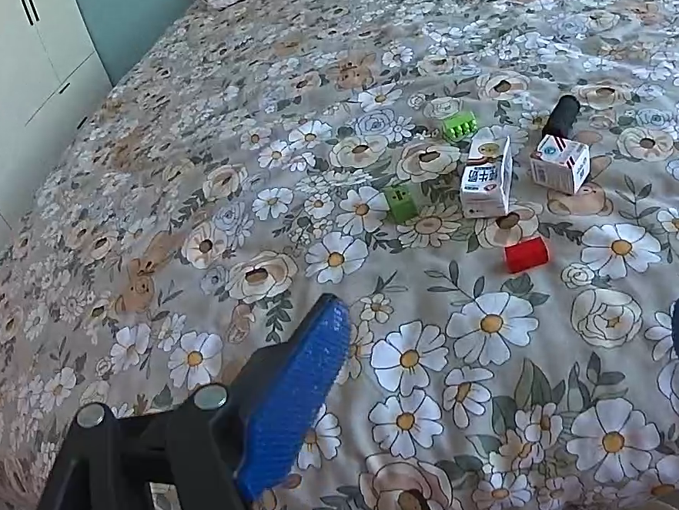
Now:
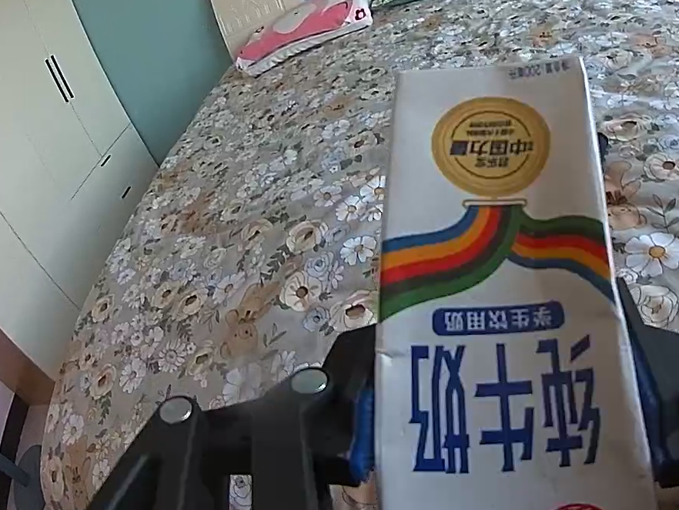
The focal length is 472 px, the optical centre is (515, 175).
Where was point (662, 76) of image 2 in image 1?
[650, 44]
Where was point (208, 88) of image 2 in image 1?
[172, 18]
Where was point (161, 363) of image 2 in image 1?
[62, 311]
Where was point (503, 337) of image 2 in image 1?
moved
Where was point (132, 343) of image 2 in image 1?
[41, 285]
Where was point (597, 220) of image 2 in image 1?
moved
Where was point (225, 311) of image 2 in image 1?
[128, 259]
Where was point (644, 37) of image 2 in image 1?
[634, 2]
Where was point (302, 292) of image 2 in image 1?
[206, 246]
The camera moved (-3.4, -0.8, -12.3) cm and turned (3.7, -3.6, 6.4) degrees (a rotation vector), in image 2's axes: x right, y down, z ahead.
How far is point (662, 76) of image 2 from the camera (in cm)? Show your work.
In image 1: (650, 44)
Lens distortion: too large to triangulate
Estimated depth ≈ 93.5 cm
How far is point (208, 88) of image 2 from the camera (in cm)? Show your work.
In image 1: (172, 18)
Lens distortion: too large to triangulate
Estimated depth ≈ 219.5 cm
